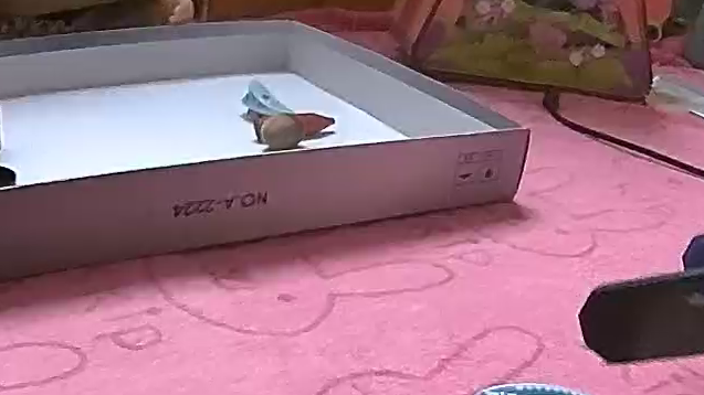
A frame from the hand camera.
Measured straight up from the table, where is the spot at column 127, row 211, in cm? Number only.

2.1

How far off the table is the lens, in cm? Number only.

14.2

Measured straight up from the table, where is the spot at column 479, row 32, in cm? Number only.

3.6

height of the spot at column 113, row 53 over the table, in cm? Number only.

2.0

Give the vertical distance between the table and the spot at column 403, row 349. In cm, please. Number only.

0.0

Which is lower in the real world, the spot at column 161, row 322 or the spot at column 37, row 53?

spot at column 161, row 322

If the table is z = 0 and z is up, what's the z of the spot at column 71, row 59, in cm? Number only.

1.8

